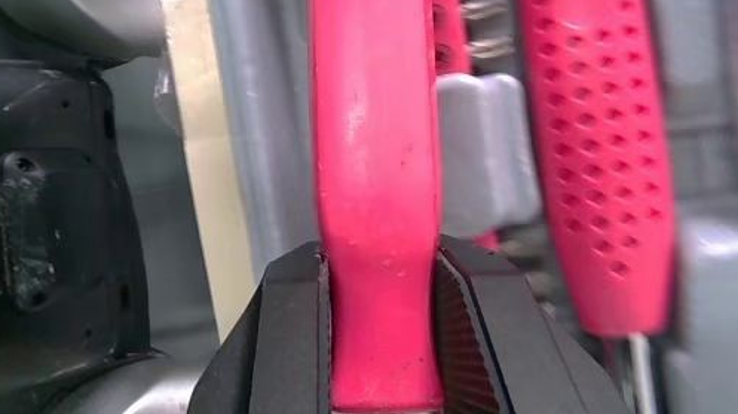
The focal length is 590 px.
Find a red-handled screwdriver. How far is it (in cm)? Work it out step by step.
Pixel: (370, 141)
Edge pixels: (320, 216), (438, 210)
Size in pixels = √((438 - 320)² + (216 - 210)²) = 118 px
Actual size ≈ 1.8 cm
Distance from the camera = focal length × actual size / size in pixels = 590 × 1.8 / 118 = 9.0 cm
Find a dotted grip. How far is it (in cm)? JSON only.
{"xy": [585, 110], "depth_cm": 11.0}
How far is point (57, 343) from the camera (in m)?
0.243
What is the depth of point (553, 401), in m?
0.061
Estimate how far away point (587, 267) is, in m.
0.114
